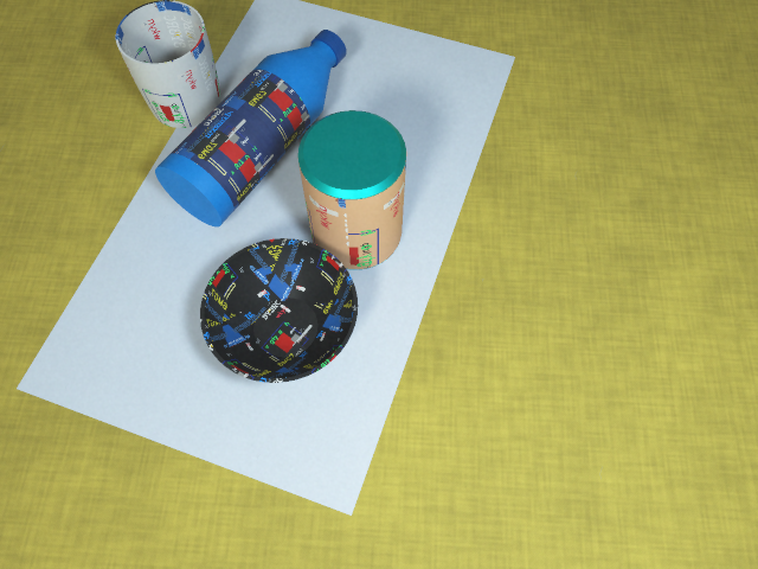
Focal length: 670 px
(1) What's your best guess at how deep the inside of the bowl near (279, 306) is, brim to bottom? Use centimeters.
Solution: 3.7
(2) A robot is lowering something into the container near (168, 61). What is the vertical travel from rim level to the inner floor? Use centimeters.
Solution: 7.6
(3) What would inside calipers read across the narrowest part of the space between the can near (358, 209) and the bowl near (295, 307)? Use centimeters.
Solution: 0.8
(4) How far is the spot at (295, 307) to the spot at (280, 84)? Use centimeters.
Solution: 18.0
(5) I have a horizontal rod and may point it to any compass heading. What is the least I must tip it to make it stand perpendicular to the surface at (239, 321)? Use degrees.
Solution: 43
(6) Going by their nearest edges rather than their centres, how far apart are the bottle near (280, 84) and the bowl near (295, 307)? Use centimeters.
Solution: 4.0
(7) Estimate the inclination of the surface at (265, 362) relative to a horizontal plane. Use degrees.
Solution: 48
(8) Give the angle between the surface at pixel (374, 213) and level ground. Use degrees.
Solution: 90
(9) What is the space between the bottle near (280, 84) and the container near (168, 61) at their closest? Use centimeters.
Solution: 2.5
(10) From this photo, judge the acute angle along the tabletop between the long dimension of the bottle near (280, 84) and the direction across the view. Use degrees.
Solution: 56
